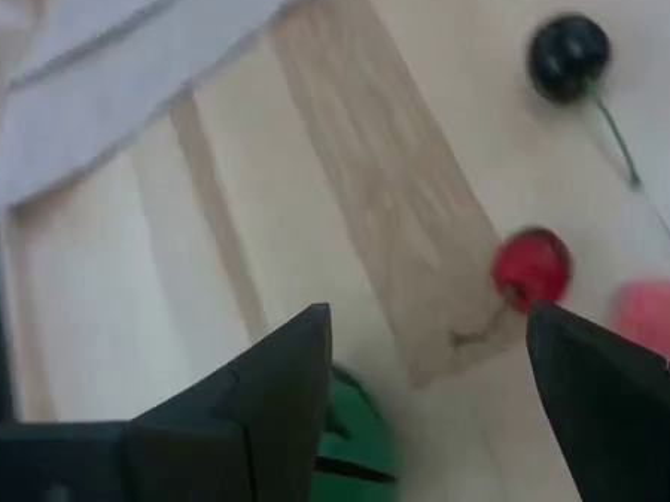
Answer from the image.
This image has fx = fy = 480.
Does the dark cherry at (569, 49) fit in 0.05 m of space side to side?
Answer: Yes.
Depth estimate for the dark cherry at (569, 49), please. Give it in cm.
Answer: That's 13.9 cm.
